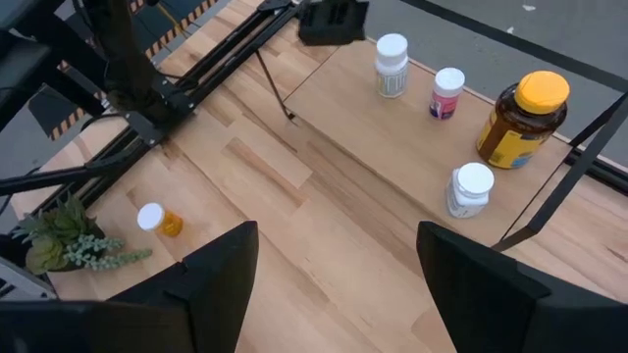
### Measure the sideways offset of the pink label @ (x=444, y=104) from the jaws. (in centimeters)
Centering the tool tip on the pink label @ (x=444, y=104) calls for a sideways translation of 18.1 cm to the right.

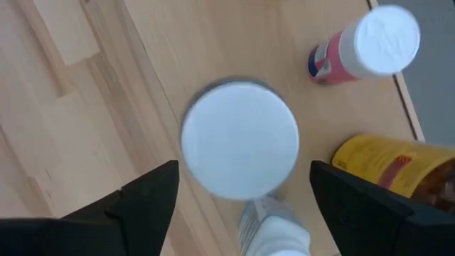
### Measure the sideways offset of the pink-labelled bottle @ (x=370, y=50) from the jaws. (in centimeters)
Centering the tool tip on the pink-labelled bottle @ (x=370, y=50) calls for a sideways translation of 7.3 cm to the right.

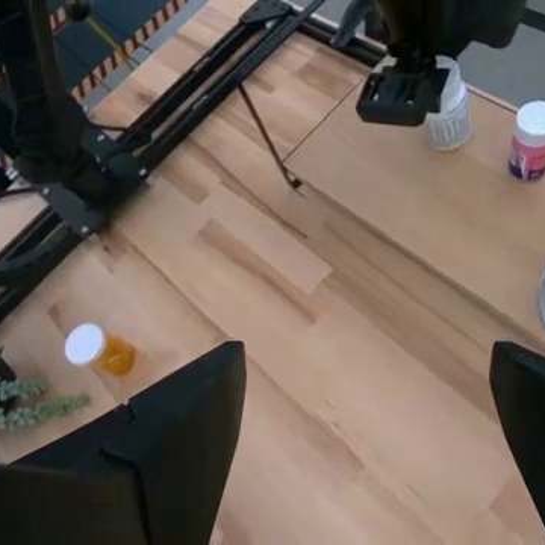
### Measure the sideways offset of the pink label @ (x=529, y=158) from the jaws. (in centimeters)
Centering the tool tip on the pink label @ (x=529, y=158) calls for a sideways translation of 17.8 cm to the right.

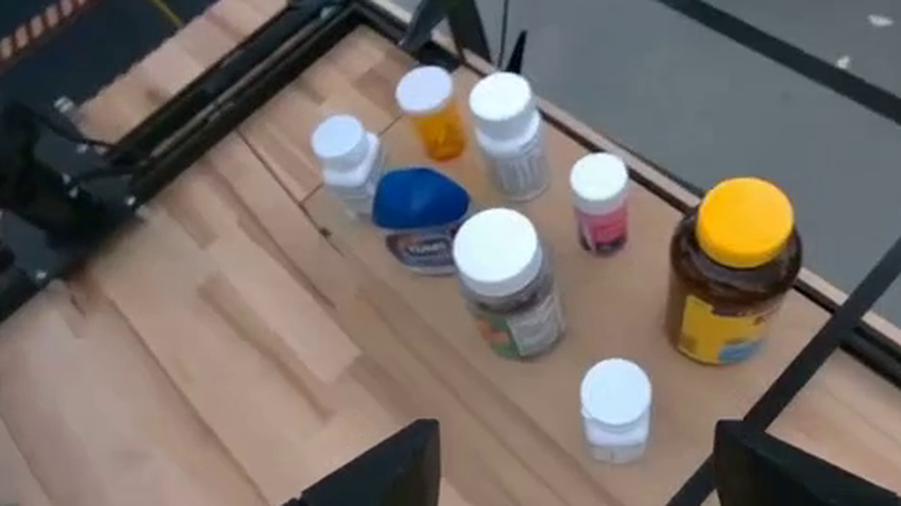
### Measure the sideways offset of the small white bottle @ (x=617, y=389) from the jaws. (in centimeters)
Centering the tool tip on the small white bottle @ (x=617, y=389) calls for a sideways translation of 4.0 cm to the right.

